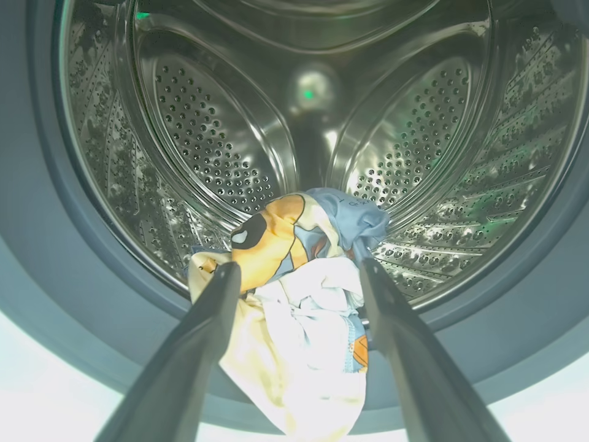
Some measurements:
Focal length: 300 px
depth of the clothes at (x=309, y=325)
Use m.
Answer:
0.205 m.
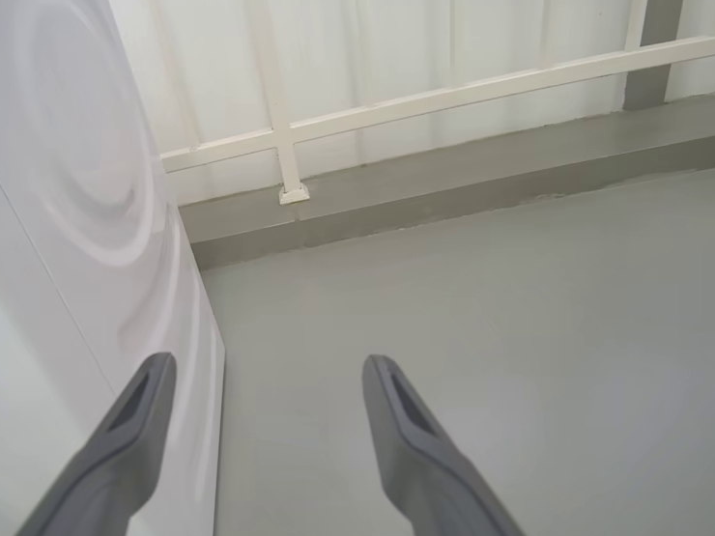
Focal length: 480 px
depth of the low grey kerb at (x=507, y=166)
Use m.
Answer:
1.154 m.
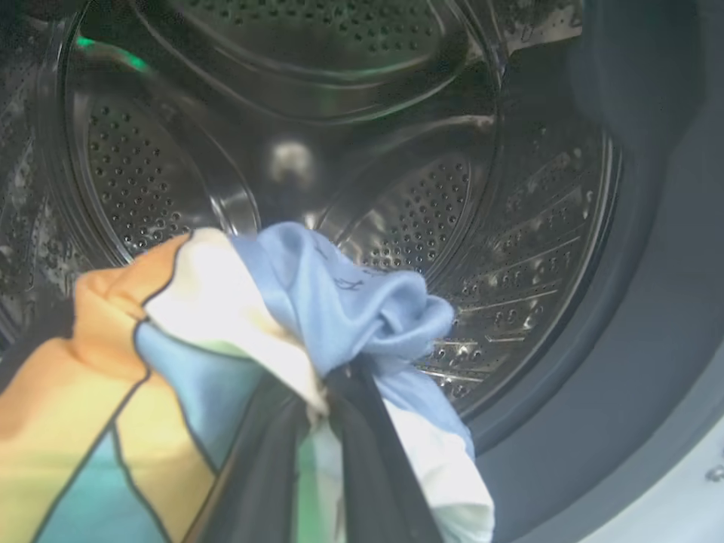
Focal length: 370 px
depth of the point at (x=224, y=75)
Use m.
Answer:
0.378 m.
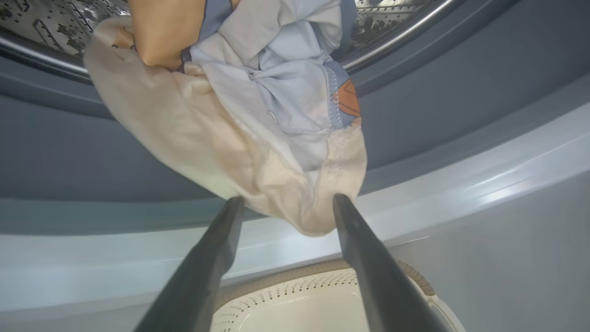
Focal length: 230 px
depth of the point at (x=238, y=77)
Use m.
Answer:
0.142 m.
